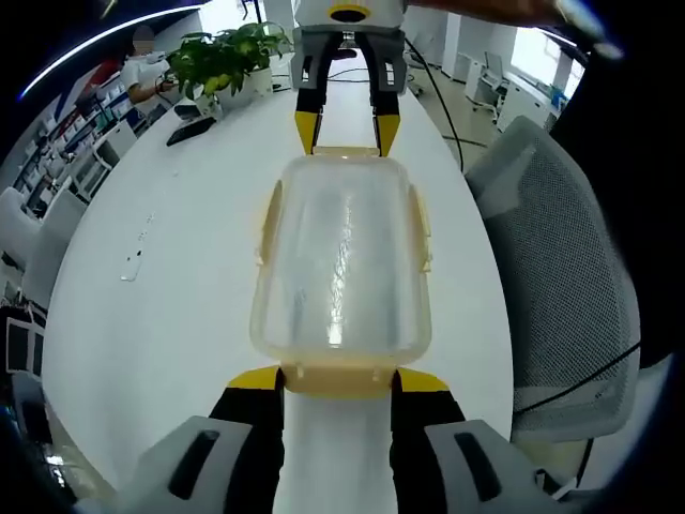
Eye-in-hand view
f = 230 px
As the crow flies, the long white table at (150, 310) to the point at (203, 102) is 67.2cm.
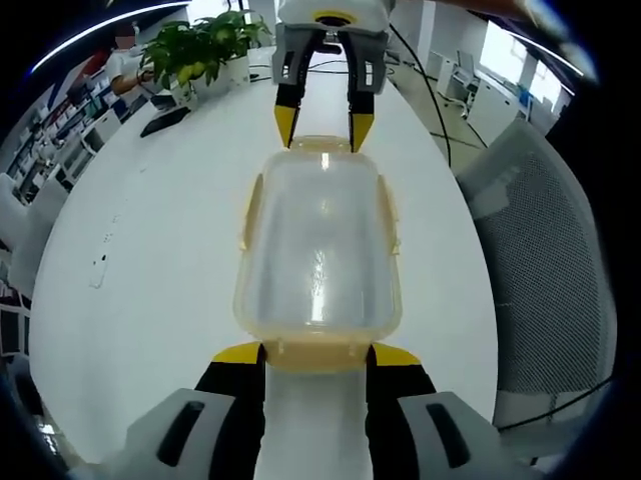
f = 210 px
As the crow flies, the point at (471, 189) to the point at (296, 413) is 38.5cm.
